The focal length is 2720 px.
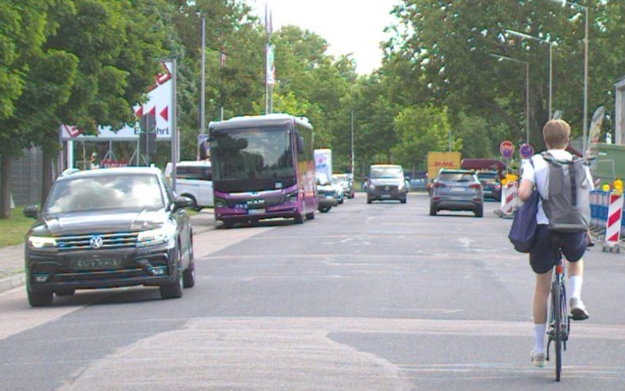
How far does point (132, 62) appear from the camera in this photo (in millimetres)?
74942

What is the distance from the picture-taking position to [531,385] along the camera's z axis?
18855 mm

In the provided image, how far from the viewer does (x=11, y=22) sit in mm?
53107

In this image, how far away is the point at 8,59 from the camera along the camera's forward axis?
53008mm

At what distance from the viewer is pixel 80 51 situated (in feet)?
210

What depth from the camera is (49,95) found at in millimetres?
63422

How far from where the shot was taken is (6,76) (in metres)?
53.1

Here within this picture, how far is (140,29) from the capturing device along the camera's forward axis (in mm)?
72396

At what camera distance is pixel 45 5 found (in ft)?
179
